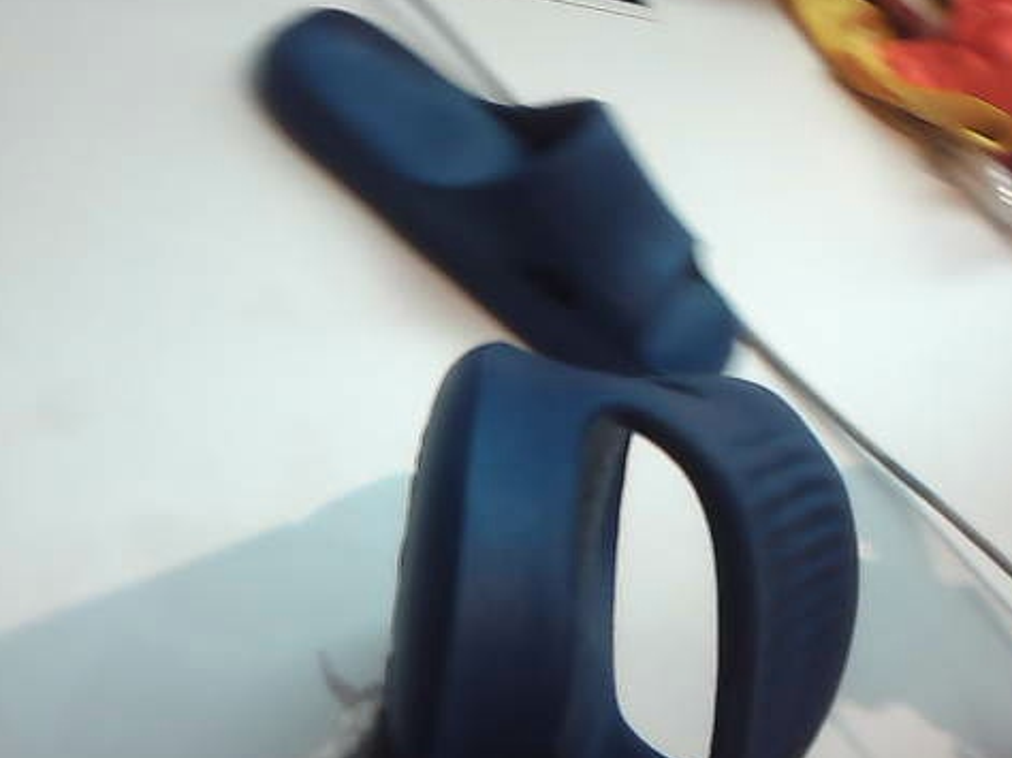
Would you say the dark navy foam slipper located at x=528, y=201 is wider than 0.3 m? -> no
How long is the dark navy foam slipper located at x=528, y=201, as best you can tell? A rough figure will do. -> 0.28 m
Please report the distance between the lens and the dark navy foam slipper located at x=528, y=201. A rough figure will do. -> 0.44 m
